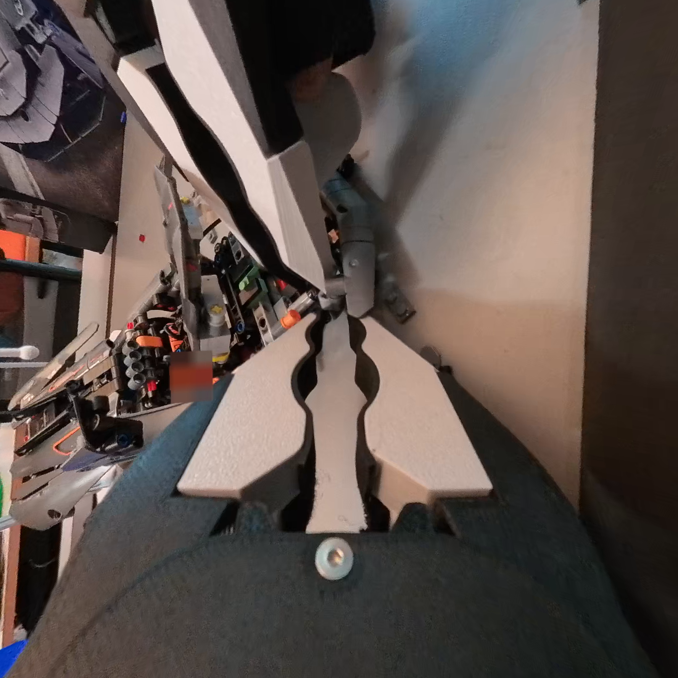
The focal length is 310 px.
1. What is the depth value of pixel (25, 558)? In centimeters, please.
125.8 cm
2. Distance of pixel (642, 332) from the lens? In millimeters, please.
81 mm
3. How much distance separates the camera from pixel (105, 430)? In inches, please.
5.4 in
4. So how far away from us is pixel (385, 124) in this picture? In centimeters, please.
15.9 cm
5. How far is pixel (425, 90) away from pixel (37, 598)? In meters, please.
2.122 m
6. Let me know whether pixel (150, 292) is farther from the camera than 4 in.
yep
